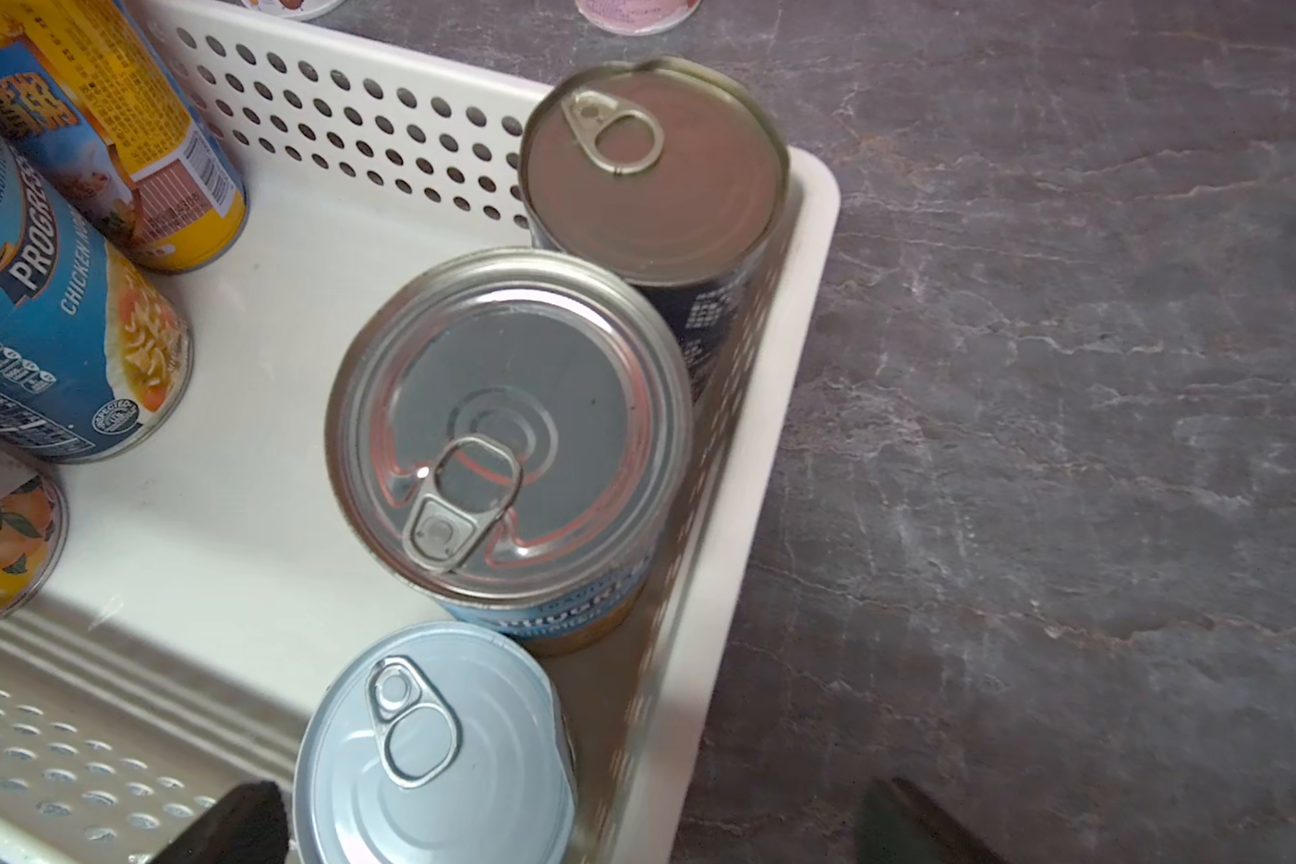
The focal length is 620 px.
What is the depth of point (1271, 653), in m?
0.223
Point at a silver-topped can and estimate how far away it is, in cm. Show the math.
Location: (511, 422)
Opposite edges: (435, 595), (589, 266)
Size in the image = √((589 − 435)² + (595 − 266)²) = 363 px
Actual size ≈ 8.3 cm
Depth = focal length × actual size / size in the image = 620 × 8.3 / 363 = 14.2 cm
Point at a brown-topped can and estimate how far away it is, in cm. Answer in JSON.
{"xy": [654, 163], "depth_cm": 17.2}
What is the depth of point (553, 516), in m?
0.140
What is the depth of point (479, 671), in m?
0.173
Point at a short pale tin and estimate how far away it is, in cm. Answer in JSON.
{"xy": [433, 787], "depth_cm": 16.3}
